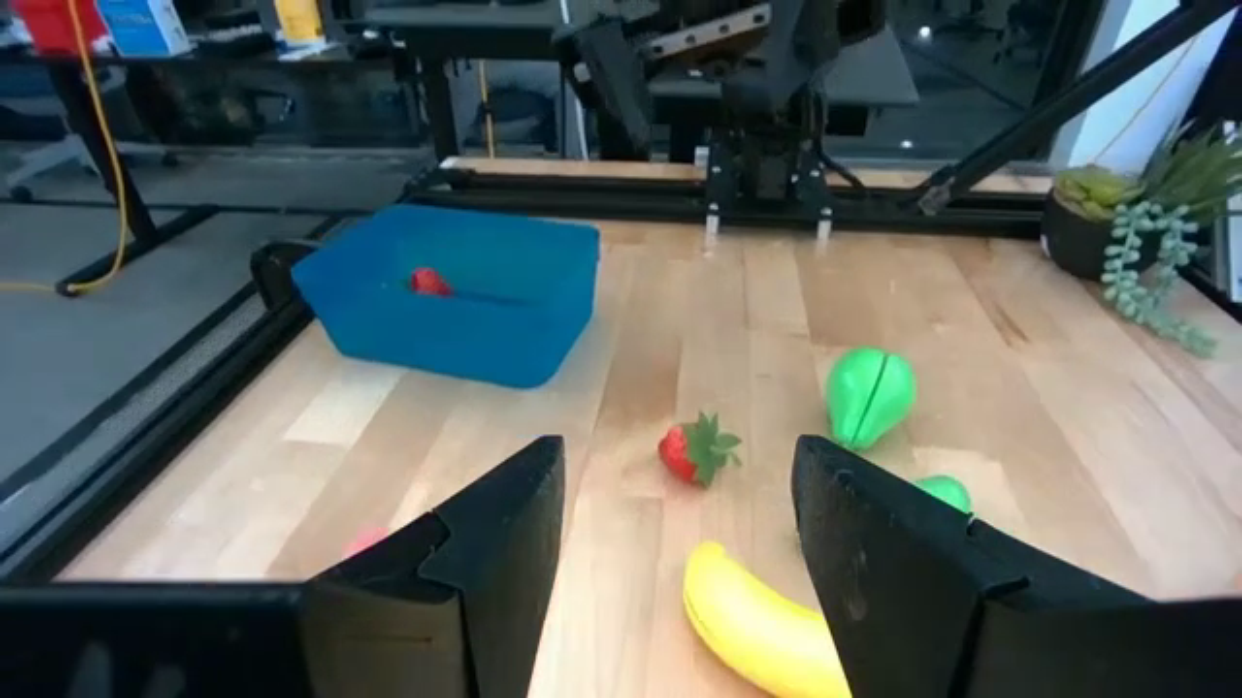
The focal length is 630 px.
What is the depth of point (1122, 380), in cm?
41.7
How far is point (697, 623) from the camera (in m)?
0.264
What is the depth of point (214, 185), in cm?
298.7
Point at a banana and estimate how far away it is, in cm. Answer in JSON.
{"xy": [765, 633], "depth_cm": 24.5}
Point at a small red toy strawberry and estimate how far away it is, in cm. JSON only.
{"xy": [695, 446], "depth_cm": 33.3}
